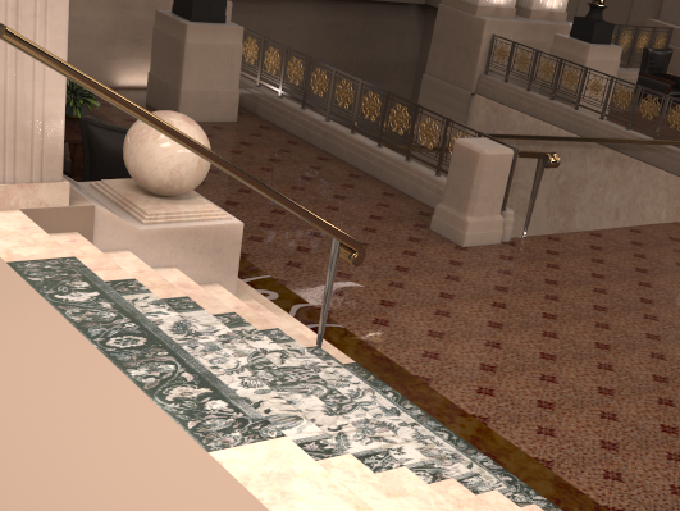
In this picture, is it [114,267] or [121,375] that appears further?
[114,267]

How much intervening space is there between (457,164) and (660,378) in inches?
111

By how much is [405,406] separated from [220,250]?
1.43 m

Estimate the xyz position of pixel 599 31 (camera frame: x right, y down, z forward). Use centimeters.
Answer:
(342, -290, 1538)

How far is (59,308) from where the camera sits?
15.8 feet

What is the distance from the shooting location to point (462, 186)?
378 inches

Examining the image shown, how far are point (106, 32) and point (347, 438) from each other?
8.88 metres

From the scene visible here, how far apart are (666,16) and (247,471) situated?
17.0 metres

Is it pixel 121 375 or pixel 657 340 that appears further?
pixel 657 340

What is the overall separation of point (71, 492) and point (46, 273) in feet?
5.97

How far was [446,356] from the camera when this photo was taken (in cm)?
740

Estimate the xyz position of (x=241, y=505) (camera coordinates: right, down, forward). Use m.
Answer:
(-0.32, 0.80, 3.58)

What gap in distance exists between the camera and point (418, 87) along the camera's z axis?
25009 millimetres

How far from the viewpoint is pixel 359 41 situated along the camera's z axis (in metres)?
23.9

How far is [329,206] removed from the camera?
1007cm

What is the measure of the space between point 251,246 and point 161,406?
15.4ft

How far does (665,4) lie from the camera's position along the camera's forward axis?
19196 mm

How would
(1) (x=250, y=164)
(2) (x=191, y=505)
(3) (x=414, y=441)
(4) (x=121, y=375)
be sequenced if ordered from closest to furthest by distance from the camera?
(2) (x=191, y=505) < (4) (x=121, y=375) < (3) (x=414, y=441) < (1) (x=250, y=164)

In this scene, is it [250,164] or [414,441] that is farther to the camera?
[250,164]

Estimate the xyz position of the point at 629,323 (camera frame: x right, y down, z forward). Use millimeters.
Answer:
(2199, 511, 8543)

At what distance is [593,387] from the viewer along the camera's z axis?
7308mm

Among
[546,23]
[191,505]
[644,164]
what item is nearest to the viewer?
[191,505]

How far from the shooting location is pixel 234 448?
3.92 m
